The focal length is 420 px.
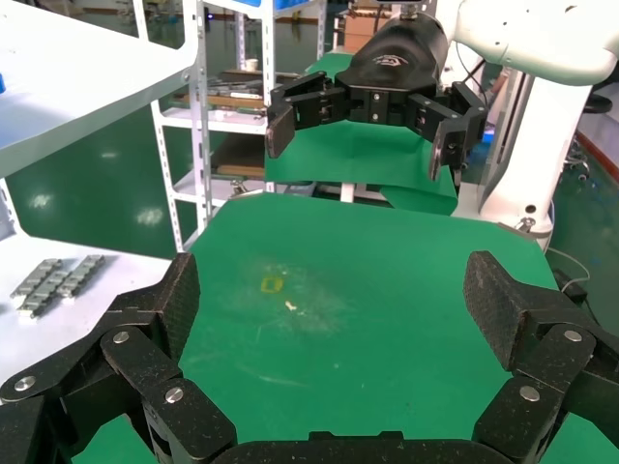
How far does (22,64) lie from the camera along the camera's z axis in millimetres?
513

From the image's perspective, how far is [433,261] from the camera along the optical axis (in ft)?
2.368

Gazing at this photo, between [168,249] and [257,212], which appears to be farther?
[168,249]

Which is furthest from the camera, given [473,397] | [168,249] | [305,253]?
[168,249]

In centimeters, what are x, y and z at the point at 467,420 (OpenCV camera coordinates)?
(17.8, 21.4, 47.4)

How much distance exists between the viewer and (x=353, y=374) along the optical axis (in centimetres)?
51.6

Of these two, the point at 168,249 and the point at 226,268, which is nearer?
the point at 226,268

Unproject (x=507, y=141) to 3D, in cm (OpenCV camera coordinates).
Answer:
(84.6, -38.7, 181.8)

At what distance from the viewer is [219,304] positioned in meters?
0.599

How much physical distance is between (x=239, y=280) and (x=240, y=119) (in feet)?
3.756

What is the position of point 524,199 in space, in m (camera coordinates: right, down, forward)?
(0.941, -0.142, 1.857)

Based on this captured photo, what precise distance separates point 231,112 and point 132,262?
1020 millimetres

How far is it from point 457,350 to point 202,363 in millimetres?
333

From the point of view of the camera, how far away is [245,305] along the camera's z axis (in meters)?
0.601

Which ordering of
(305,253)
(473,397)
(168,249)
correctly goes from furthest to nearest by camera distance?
(168,249)
(305,253)
(473,397)

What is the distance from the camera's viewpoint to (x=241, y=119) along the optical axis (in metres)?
1.653

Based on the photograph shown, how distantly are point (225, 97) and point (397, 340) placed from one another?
1.391 metres

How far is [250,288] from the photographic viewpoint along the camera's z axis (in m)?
0.633

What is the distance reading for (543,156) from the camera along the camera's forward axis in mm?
1750

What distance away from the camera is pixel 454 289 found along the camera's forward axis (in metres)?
0.664

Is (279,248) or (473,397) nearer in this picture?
(473,397)

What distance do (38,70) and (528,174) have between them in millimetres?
1812

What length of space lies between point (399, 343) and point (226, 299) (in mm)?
251
